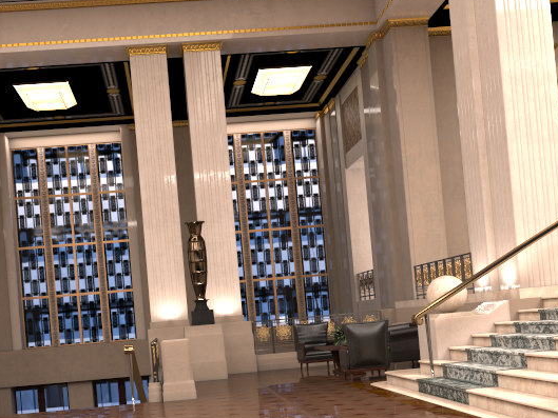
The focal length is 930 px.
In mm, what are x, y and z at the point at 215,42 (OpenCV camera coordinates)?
(-1223, -3164, 18139)

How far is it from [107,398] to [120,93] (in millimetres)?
7899

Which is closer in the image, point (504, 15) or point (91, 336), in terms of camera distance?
point (504, 15)

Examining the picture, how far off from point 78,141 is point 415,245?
1118 cm

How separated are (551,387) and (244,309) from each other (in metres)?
17.6

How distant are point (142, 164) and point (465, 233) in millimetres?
6368

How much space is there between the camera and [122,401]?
77.8ft

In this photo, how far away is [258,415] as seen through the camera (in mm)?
9371

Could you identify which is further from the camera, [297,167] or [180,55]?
[297,167]

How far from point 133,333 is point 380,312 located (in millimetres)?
8842

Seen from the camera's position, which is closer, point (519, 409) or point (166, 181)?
point (519, 409)

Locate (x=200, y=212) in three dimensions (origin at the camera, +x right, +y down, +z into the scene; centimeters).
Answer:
(-149, 7, 1773)

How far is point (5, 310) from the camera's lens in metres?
23.6

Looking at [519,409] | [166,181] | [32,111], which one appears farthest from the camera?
[32,111]

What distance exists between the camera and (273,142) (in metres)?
25.6

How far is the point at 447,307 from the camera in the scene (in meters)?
11.7

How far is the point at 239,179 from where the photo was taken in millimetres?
25340

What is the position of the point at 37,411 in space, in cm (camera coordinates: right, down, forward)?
(-626, 523, 2346)

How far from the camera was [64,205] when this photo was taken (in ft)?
81.1

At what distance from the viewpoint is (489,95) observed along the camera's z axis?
1233cm

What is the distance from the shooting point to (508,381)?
860cm

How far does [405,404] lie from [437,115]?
10.1 m

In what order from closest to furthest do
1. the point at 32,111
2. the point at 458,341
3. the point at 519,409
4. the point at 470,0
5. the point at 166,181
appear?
the point at 519,409
the point at 458,341
the point at 470,0
the point at 166,181
the point at 32,111
